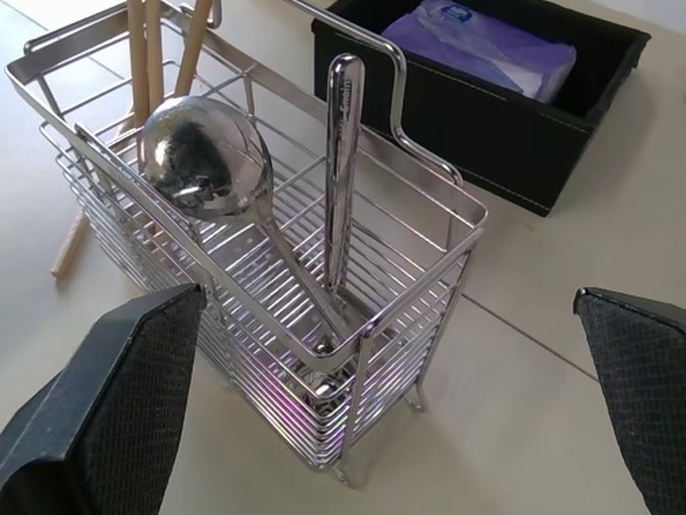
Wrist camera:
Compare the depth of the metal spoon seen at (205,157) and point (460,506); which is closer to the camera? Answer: metal spoon seen at (205,157)
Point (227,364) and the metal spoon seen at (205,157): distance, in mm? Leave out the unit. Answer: 129
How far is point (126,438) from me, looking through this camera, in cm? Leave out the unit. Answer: 6.6
